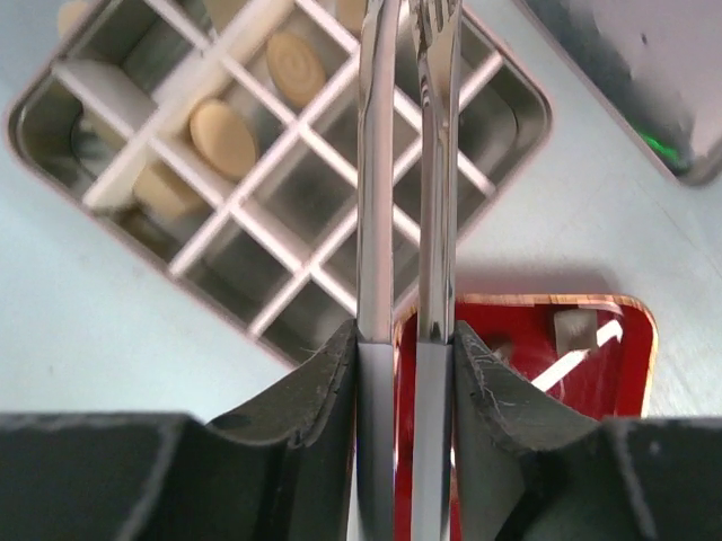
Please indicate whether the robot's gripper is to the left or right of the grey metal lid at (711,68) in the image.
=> Left.
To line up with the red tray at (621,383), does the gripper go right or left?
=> Right.
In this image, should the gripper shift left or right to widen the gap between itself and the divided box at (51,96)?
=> Right.
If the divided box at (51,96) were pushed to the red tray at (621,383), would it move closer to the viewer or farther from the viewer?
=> Farther.
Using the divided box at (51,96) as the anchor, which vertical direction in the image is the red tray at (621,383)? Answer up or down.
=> Down.
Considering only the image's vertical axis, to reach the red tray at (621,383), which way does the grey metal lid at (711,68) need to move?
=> Down.
